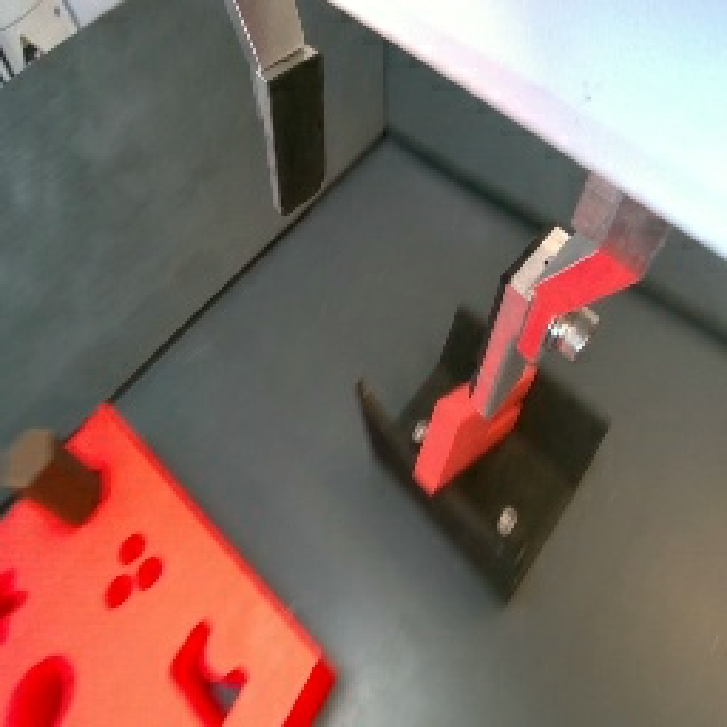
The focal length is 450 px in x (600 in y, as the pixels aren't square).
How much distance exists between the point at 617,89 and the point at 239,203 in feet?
1.369

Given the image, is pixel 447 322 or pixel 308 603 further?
pixel 447 322

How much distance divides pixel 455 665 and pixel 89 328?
0.364 meters

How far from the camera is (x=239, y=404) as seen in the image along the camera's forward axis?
15.08 inches

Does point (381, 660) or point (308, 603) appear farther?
point (308, 603)

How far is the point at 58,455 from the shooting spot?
10.78 inches

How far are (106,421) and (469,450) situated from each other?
26.8 centimetres

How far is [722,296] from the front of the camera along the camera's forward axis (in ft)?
1.055

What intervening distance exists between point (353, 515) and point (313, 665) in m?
0.096

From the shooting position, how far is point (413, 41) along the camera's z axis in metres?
0.088

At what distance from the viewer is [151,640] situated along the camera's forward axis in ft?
0.847

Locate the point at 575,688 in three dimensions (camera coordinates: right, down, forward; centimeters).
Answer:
(12.6, 13.9, 25.3)

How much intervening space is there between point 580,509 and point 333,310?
9.18 inches

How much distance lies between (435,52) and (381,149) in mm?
439

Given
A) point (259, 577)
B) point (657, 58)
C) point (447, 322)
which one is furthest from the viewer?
point (447, 322)

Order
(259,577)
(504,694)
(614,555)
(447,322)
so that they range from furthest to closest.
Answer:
(447,322), (259,577), (614,555), (504,694)

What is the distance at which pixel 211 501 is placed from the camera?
348 millimetres

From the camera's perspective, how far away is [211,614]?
258mm

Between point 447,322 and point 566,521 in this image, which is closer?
point 566,521

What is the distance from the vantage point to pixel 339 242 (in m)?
0.448

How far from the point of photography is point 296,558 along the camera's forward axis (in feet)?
1.037

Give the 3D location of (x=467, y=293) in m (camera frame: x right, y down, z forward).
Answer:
(0.098, -0.048, 0.391)

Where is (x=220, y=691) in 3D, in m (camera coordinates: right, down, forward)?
(-0.085, 0.154, 0.279)
